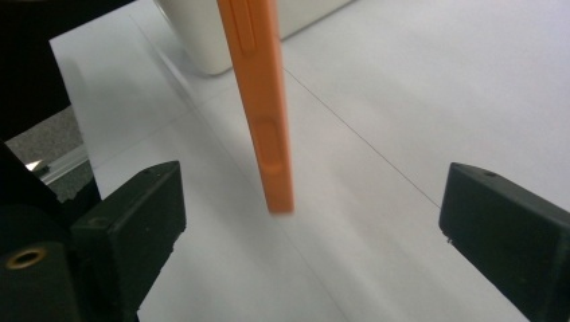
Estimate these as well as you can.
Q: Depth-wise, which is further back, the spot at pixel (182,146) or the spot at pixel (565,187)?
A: The spot at pixel (182,146) lies farther out.
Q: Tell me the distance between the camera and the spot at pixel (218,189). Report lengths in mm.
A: Around 229 millimeters.
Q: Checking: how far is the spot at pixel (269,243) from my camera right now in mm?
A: Its depth is about 200 millimeters.
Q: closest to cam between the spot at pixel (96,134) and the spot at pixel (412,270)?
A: Going with the spot at pixel (412,270).
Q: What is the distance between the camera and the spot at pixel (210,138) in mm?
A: The depth is 257 millimeters.
